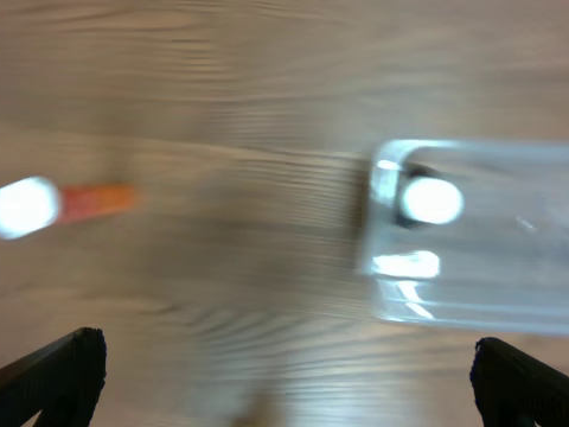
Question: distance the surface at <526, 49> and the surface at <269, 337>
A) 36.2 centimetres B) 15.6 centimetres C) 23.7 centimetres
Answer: A) 36.2 centimetres

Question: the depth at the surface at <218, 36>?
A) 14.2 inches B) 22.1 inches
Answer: A) 14.2 inches

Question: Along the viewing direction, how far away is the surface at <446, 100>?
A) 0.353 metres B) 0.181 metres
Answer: A) 0.353 metres

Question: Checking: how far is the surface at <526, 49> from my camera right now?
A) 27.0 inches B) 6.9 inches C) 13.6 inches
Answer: C) 13.6 inches

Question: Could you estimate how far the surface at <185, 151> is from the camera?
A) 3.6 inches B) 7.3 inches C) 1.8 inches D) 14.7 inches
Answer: D) 14.7 inches

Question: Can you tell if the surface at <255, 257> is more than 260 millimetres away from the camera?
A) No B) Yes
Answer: B) Yes

